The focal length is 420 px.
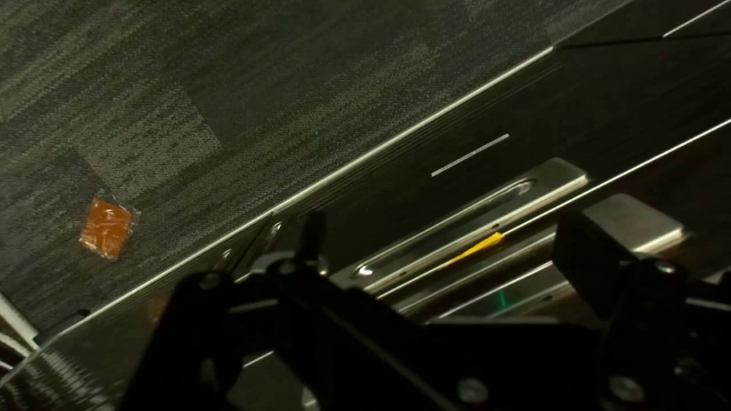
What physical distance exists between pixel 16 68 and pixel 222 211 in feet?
1.857

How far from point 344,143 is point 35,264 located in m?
0.902

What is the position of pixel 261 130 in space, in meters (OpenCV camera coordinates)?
(-0.257, -0.187, 1.014)

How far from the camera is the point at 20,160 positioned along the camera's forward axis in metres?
1.048

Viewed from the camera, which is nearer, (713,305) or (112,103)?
(713,305)

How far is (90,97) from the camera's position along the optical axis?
39.27 inches

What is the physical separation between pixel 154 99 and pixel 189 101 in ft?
0.276

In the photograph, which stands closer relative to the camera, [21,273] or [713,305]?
[713,305]

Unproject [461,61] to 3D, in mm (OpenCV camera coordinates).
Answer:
(213, -332, 957)

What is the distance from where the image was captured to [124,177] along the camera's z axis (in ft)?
3.467

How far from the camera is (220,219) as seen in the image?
3.555 ft

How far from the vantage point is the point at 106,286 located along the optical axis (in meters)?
1.146

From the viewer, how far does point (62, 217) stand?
109.0cm

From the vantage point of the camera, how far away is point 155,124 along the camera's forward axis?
1014mm

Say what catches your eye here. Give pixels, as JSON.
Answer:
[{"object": "silver recessed metal handle", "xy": [476, 220]}]

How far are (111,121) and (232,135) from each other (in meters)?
0.291

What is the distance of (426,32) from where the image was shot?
0.940m

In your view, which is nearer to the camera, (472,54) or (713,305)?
(713,305)
